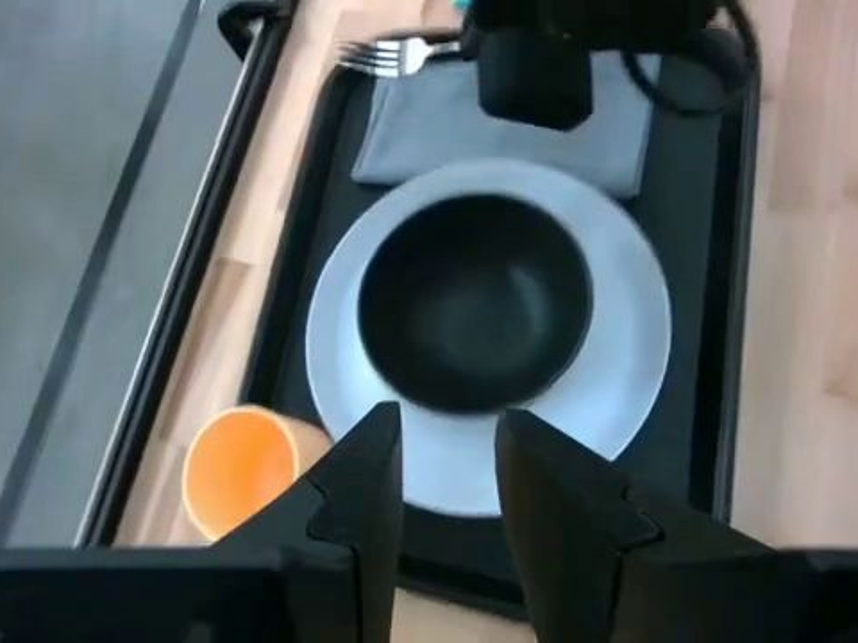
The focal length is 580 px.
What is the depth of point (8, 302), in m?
1.915
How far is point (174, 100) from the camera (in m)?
1.936
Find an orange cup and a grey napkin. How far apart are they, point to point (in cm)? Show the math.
Orange cup: pixel (254, 449), depth: about 42.0 cm
Grey napkin: pixel (433, 131), depth: about 49.8 cm
Difference across the image: about 29.0 cm
Depth difference = 49.8 - 42.0 = 7.8 cm
Distance = sqrt(difference across the image^2 + depth difference^2) = sqrt(29.0^2 + 7.8^2) = 30.0 cm
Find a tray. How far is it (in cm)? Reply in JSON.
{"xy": [690, 206], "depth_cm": 41.7}
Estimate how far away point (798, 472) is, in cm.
35.3
